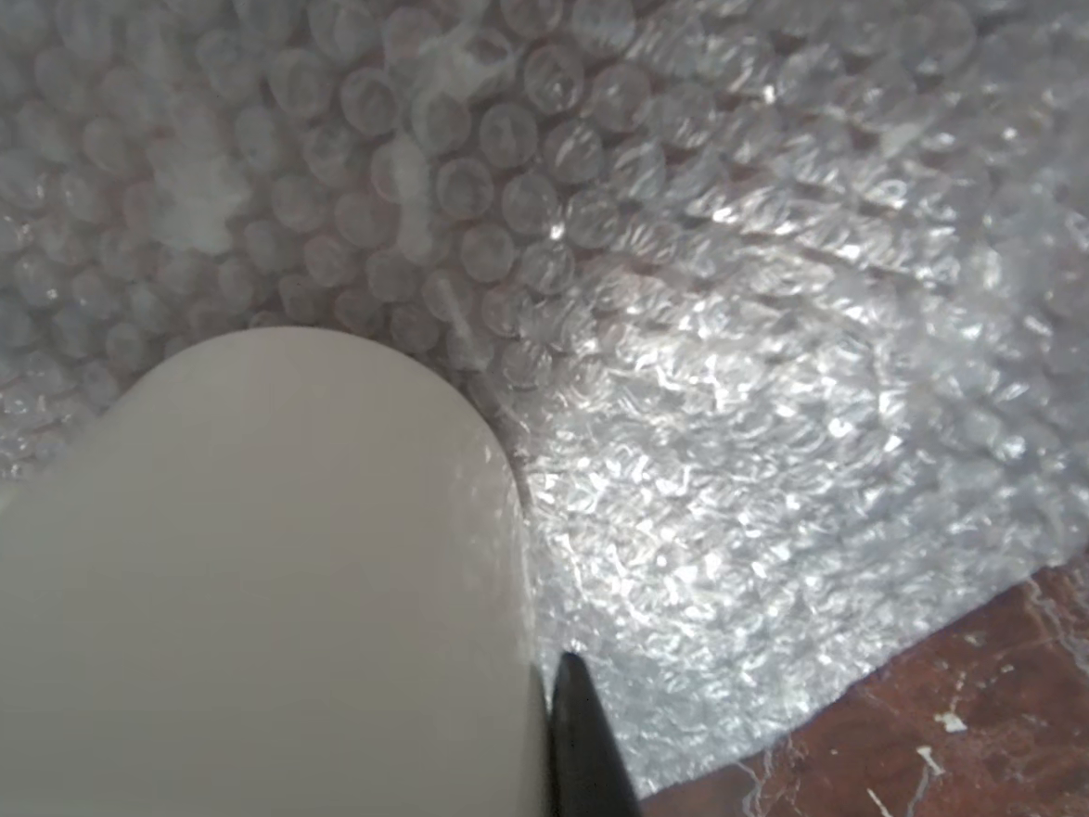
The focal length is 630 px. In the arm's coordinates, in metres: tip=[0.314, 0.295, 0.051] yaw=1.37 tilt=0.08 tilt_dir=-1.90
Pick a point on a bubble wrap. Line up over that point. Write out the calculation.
Bubble wrap: pixel (844, 121)
Going straight down, the gripper lands at: (537, 484)
Error right in the image ≈ 0.048 m
Error up in the image ≈ 0.070 m
Image right, in the arm's axes = (cos(yaw), sin(yaw)) = (cos(1.37), sin(1.37)) = (0.199, 0.980)
Image up, in the arm's axes = (-sin(yaw), cos(yaw)) = (-0.980, 0.199)
Move = error right × image right + error up × image up = 0.048 × (0.199, 0.980) + 0.070 × (-0.980, 0.199) = (-0.059, 0.061) m
Goal = tip + move = (0.314, 0.295) + (-0.059, 0.061) = (0.255, 0.356) m
Length of the move = √((-0.059)² + 0.061²) = 0.085 m
Lined up to begin with (within 0.02 m)? 0.085 ≥ 0.02, so no
